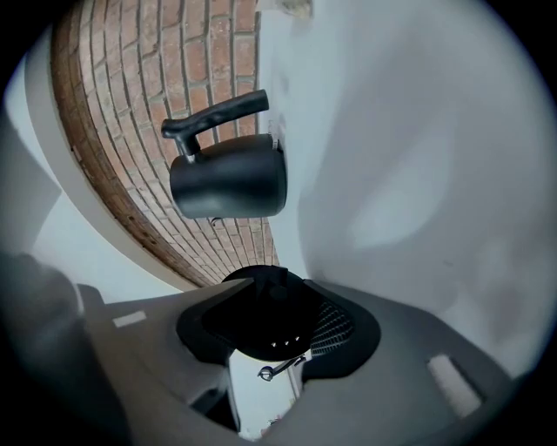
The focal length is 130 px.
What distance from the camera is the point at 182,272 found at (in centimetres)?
78.6

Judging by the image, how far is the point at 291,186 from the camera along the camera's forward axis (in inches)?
5.61

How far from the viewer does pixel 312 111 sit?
0.072 m

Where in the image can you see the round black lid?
[260,318]

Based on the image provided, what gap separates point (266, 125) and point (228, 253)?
0.690 meters

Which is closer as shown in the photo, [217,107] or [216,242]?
[217,107]

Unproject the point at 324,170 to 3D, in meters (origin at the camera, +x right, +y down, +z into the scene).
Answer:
(0.030, -0.031, 0.078)

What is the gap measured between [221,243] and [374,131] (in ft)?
2.297

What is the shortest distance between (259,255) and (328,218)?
78.1 centimetres

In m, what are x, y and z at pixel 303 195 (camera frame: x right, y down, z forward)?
(0.023, -0.021, 0.116)

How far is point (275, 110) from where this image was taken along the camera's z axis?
149 millimetres

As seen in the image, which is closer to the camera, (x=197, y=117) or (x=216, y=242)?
(x=197, y=117)

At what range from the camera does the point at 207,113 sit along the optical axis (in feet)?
0.295

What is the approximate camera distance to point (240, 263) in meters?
0.845

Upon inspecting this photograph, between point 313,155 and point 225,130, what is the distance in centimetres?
31.5

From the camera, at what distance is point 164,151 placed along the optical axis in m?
0.270

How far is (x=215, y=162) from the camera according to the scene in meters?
0.133

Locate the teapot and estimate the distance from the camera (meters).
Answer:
[229, 179], 0.137 meters

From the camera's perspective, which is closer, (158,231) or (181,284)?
(158,231)
